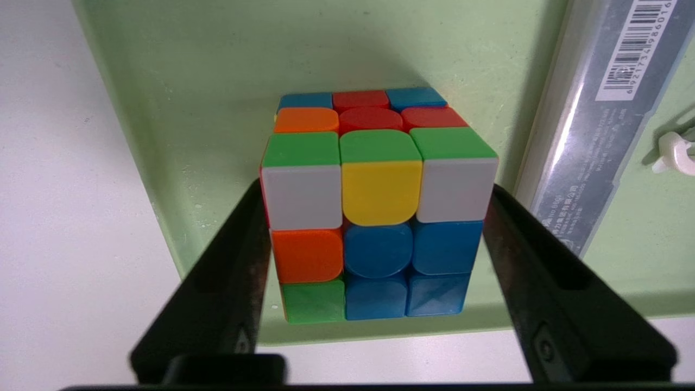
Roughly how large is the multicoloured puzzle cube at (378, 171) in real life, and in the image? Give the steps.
Actual size ~ 7.4 cm
Endpoints: (375, 90), (386, 317)
Size in pixels = sqrt((386 - 375)**2 + (317 - 90)**2) = 227 px
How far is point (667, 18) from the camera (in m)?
0.10
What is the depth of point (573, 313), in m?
0.07
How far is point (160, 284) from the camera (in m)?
0.17
